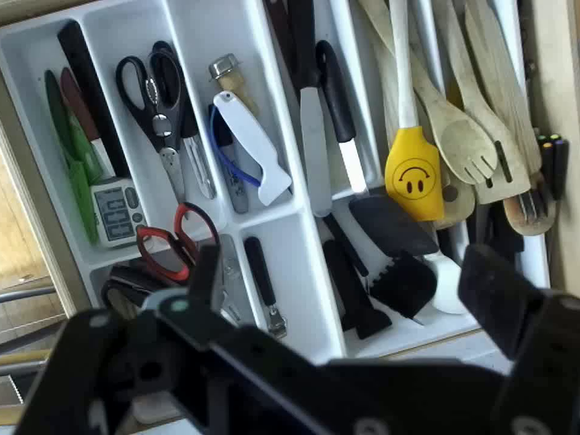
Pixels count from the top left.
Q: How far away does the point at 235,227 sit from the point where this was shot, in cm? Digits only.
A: 53.3
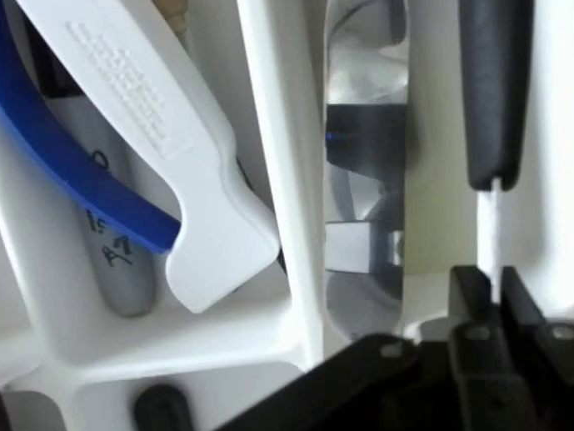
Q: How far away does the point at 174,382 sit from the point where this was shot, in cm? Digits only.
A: 27.5
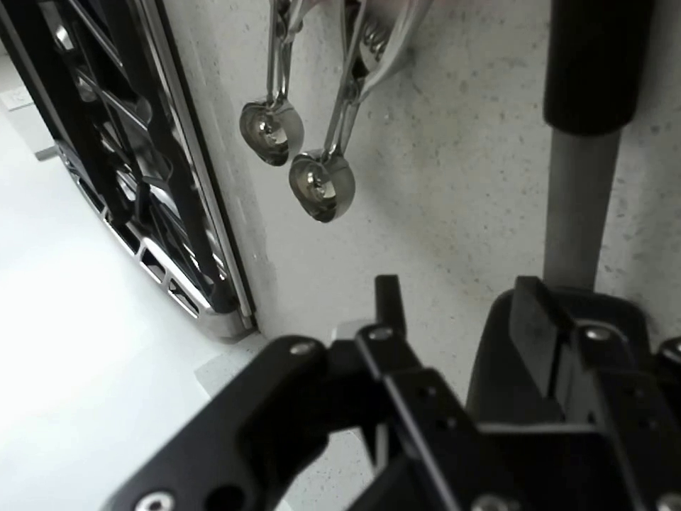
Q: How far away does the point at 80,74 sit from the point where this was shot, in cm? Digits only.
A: 71.4
